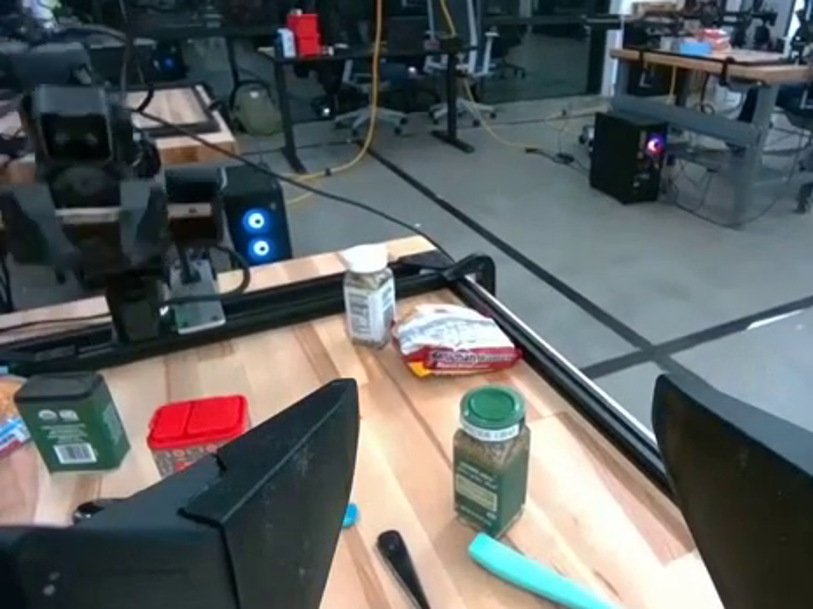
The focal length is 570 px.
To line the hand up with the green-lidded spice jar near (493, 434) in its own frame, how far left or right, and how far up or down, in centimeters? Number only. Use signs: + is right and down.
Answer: (0.7, 15.0)
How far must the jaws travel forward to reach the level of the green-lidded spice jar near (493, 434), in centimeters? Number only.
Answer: 22.5
